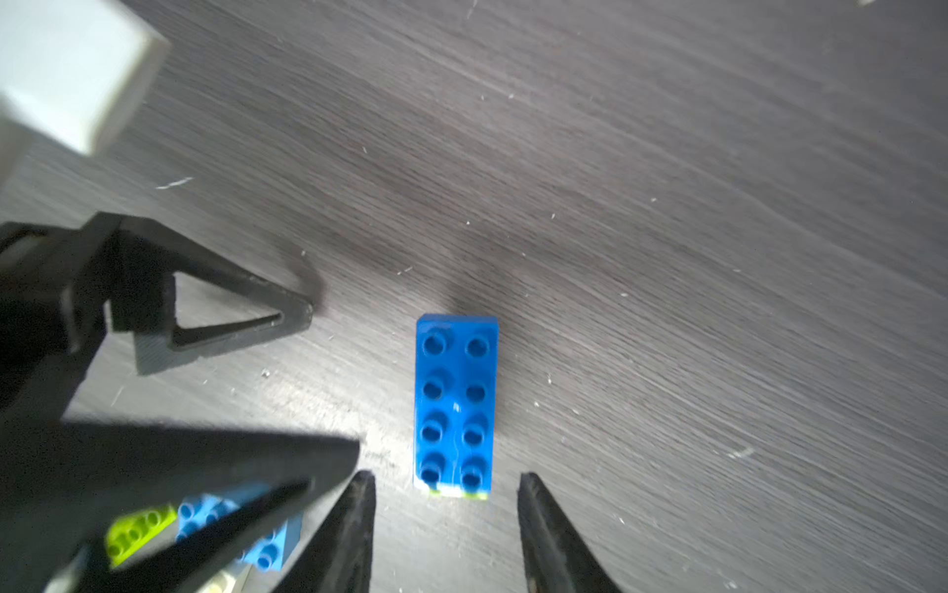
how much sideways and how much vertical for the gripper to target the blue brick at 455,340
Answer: left by 0.8 cm, then up by 1.8 cm
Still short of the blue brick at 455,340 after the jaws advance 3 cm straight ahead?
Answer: yep
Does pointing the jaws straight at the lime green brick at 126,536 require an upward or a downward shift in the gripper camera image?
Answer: down
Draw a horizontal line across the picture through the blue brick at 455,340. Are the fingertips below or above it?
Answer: below
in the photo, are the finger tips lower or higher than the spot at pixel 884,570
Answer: higher
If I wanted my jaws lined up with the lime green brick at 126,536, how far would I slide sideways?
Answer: left by 20.2 cm
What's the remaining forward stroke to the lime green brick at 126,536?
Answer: 5.1 cm
